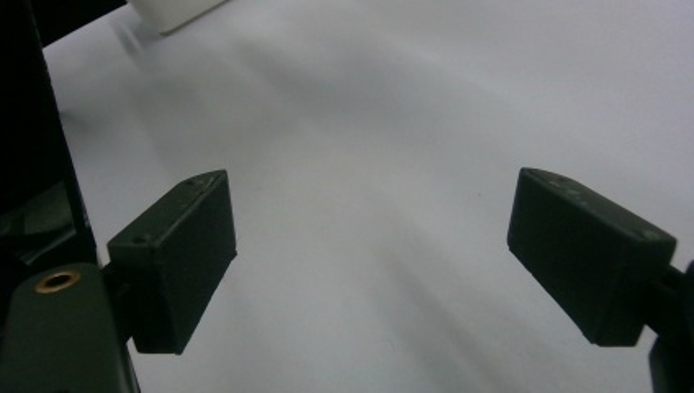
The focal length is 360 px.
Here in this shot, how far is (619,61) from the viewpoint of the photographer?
21.7 centimetres

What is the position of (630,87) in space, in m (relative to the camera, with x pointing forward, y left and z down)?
(0.202, -0.163, -0.062)

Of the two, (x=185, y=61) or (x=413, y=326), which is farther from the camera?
(x=185, y=61)

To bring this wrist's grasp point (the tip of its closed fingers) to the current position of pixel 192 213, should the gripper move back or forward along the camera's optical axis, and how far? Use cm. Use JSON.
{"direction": "back", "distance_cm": 3.1}

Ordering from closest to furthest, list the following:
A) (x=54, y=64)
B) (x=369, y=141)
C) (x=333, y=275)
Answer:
(x=333, y=275) < (x=369, y=141) < (x=54, y=64)

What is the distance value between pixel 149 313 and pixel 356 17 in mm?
319

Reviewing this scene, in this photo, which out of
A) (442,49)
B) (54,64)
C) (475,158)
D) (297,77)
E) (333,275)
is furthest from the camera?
(54,64)

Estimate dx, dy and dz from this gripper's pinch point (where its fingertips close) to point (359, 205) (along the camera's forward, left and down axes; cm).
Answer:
(8.7, 0.2, -0.1)

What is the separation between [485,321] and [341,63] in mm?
221

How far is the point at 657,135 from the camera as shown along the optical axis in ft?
0.592

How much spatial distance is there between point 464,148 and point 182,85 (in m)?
0.258

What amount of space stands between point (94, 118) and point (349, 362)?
0.326m

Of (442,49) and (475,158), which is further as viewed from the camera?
(442,49)

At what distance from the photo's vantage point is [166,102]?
31.3 centimetres

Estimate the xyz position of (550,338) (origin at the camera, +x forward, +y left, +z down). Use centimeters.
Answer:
(13.9, -8.0, 5.6)

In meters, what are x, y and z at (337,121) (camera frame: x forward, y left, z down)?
(0.245, 0.006, -0.051)

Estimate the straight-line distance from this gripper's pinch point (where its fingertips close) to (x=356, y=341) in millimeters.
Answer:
72

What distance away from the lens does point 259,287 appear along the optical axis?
18.4 centimetres

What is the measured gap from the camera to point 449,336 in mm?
148

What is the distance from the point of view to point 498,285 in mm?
155

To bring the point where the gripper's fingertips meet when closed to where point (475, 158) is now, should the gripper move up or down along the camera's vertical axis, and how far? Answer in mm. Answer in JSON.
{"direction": "up", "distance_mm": 28}

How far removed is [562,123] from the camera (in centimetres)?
19.9

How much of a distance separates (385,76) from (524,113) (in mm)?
101

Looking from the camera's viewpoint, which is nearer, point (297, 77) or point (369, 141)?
point (369, 141)

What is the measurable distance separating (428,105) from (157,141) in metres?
0.210

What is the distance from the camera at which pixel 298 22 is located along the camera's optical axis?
0.344m

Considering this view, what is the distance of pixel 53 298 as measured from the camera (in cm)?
6.1
